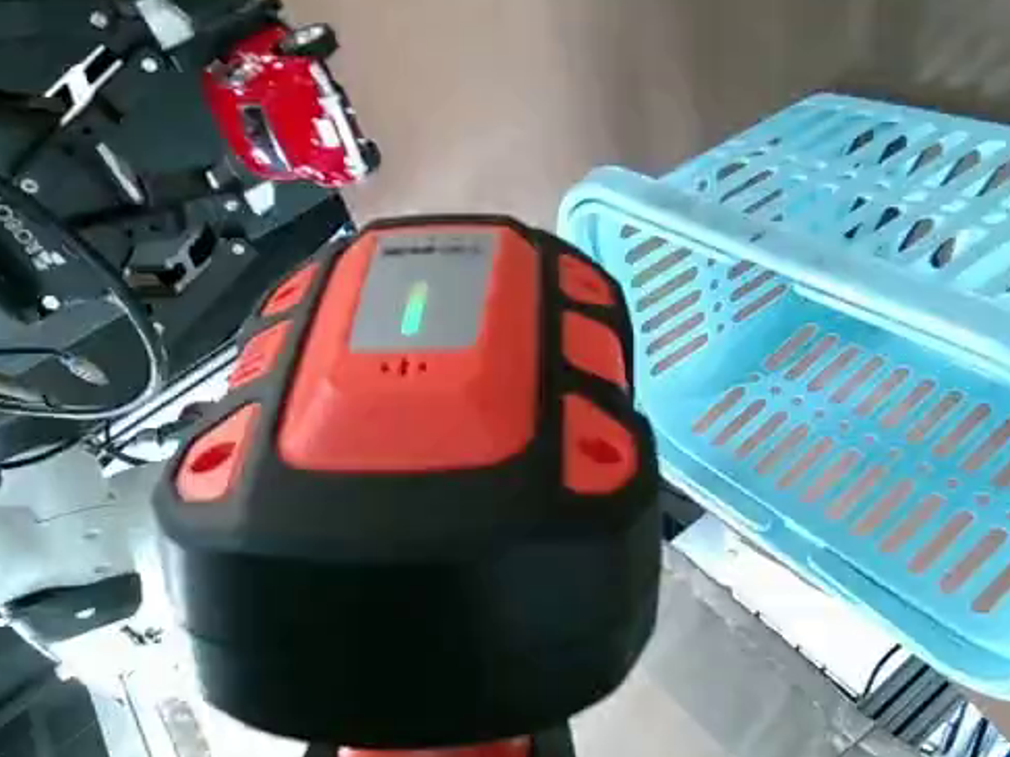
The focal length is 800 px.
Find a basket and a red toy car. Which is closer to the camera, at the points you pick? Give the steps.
Basket: at (890, 303), depth ~ 30.6 cm
Red toy car: at (282, 112), depth ~ 34.2 cm
Comparison: 30.6 < 34.2
Closer to the camera: basket
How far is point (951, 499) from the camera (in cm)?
45.9
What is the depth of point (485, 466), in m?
0.10
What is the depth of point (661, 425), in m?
0.56
